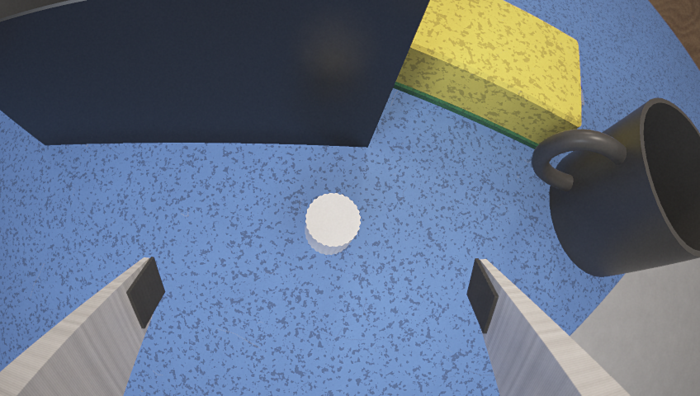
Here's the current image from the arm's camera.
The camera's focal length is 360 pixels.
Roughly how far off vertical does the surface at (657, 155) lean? 0 degrees
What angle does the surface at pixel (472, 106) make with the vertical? 1 degree
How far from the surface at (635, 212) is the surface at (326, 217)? 5.7 inches
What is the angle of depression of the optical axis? 72 degrees
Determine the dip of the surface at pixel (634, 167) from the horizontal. 90 degrees
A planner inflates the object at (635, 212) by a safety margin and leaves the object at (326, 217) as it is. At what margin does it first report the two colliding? 3.6 inches
